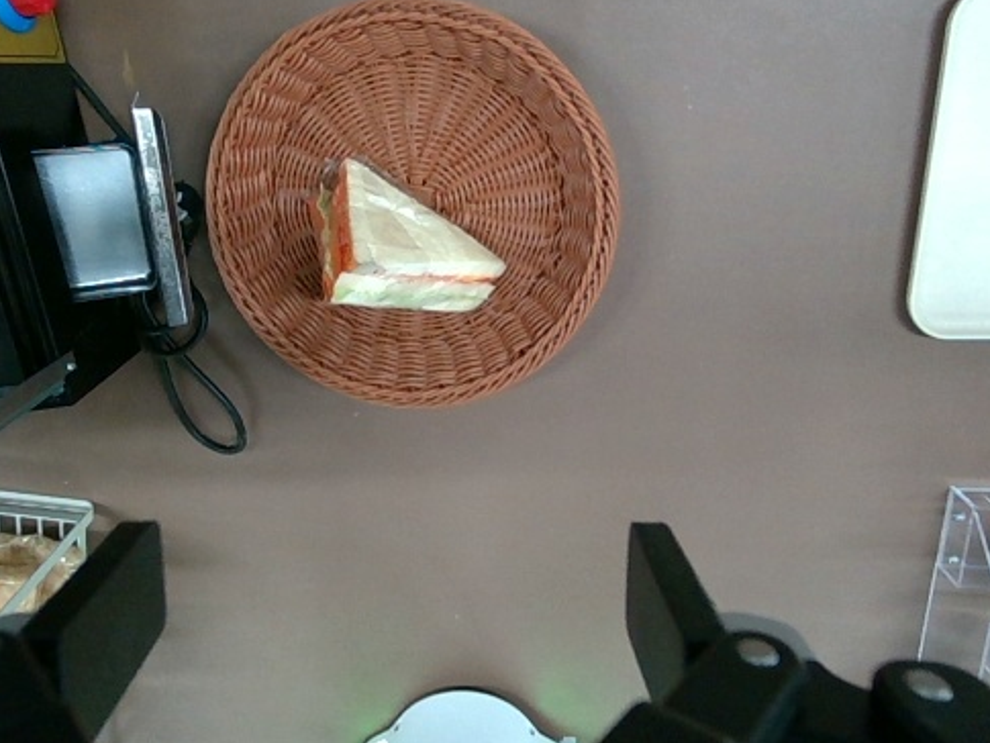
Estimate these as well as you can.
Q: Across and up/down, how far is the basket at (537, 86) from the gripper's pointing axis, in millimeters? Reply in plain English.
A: The in-plane displacement from the gripper axis to the basket at (537, 86) amounts to 67 millimeters right and 120 millimeters up.
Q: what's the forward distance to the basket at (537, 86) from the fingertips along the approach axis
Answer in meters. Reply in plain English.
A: To be level with the basket at (537, 86), the gripper must still advance 0.405 meters.
